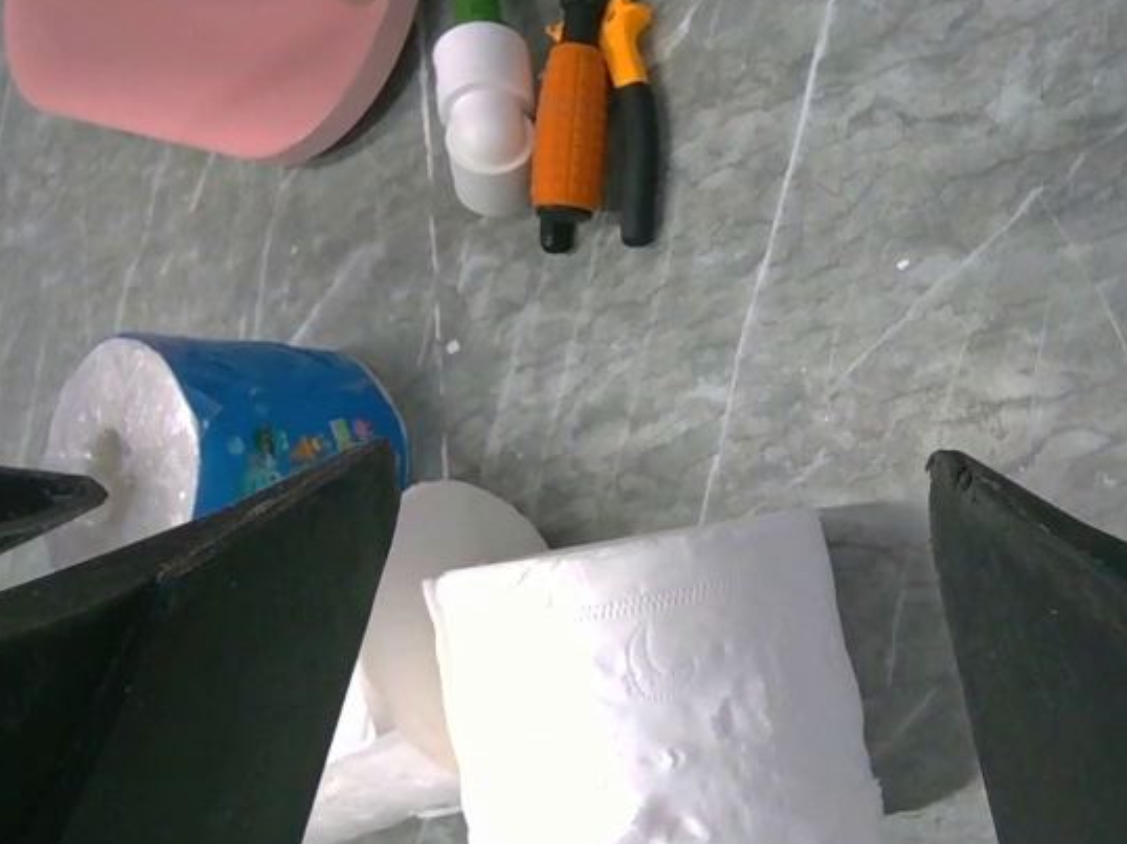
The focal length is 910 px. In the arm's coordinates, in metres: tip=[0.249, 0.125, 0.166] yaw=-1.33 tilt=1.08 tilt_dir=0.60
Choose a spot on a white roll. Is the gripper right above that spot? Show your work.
White roll: at (646, 673)
Going straight down, the gripper lands at: (956, 454)
Gap right in the picture ≈ -0.043 m
Gap up in the picture ≈ -0.050 m
Picture right, in the arm's axes = (cos(yaw), sin(yaw)) = (cos(-1.33), sin(-1.33)) = (0.238, -0.971)
Picture up, in the arm's axes = (-sin(yaw), cos(yaw)) = (0.971, 0.238)
Move = gap right · picture right + gap up · picture up = -0.043 · (0.238, -0.971) + (-0.050) · (0.971, 0.238) = (-0.059, 0.030) m
Goal = tip + move = (0.249, 0.125) + (-0.059, 0.030) = (0.190, 0.155) m
Distance to move = √((-0.059)² + 0.030²) = 0.066 m
Lined up (within 0.02 m)? 0.066 ≥ 0.02, so no
